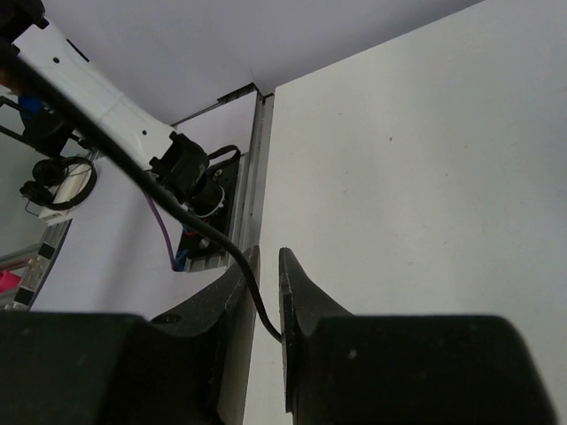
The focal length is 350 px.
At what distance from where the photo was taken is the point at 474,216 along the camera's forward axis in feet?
1.247

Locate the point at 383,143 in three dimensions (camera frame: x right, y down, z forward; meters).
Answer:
(0.144, -0.107, 0.501)

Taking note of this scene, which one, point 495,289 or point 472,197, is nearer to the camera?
point 495,289

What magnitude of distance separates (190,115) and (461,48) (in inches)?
22.88

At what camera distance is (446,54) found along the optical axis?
0.540m

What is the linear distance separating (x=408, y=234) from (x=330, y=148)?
205 mm

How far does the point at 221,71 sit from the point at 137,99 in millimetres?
214

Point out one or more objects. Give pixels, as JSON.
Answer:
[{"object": "cord", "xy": [260, 305]}]

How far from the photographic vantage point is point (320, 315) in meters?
0.078

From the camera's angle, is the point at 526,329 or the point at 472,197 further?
the point at 472,197

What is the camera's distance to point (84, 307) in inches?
24.68

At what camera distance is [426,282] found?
0.367 meters

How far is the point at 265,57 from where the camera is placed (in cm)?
70.9

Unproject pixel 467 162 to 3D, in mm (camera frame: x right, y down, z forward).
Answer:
(224, -68, 420)

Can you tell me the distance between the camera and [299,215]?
502 mm

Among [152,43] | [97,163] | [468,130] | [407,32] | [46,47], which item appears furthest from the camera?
[97,163]

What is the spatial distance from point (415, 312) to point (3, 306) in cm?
82.8

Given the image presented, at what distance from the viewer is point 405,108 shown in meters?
0.518
